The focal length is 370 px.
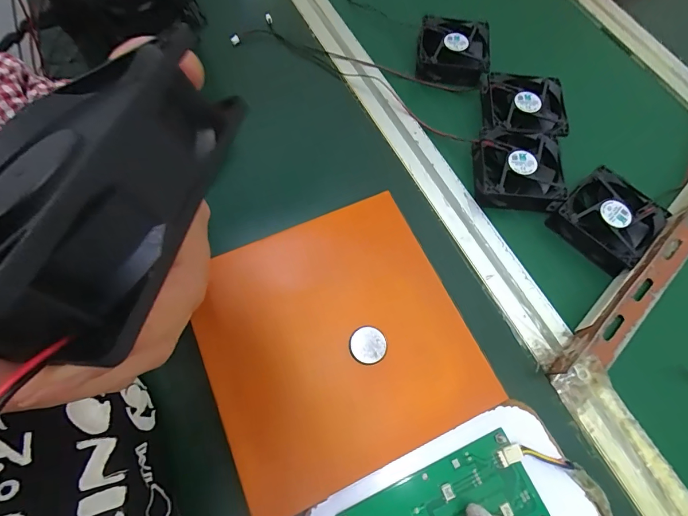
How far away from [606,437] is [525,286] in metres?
0.131

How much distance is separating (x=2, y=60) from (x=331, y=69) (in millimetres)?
296

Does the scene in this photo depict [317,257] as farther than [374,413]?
Yes

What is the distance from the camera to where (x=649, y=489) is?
27.7cm

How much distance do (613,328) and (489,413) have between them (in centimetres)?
14.6

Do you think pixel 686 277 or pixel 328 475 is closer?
pixel 328 475

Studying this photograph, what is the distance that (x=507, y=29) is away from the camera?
60.0 centimetres

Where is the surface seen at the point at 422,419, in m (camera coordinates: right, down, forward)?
(0.059, 0.121, 0.275)

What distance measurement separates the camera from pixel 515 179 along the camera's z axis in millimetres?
361

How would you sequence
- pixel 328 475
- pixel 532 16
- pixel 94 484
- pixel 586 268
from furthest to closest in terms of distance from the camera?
pixel 532 16 > pixel 586 268 > pixel 328 475 > pixel 94 484

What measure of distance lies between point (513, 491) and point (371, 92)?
15.77 inches

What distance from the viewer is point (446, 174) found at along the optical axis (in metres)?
0.376

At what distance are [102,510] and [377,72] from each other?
1.473 ft

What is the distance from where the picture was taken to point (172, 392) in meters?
0.300

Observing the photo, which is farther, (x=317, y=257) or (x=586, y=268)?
(x=586, y=268)

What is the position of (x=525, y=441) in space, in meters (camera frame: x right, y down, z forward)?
(0.133, 0.134, 0.269)

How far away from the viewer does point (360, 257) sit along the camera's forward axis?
31.7 cm

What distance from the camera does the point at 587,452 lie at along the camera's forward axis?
288mm

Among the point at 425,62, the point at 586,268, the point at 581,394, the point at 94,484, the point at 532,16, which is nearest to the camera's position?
the point at 94,484

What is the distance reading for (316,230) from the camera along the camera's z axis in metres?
0.325

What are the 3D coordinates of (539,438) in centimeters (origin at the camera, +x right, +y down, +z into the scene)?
(14.4, 13.3, 27.1)

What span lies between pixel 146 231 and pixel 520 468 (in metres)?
0.295

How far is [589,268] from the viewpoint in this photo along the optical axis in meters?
0.359
